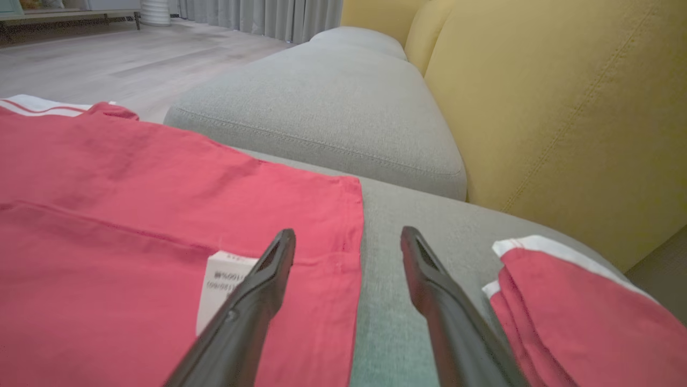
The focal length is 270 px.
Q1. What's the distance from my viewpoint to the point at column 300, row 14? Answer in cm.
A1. Around 290.3 centimetres.

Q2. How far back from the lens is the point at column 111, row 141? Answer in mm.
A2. Looks like 198 millimetres.

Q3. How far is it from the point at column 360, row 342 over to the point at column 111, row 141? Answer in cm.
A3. It's about 23.3 centimetres.

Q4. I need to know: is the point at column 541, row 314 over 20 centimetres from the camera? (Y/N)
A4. N

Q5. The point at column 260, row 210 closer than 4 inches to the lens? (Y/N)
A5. N

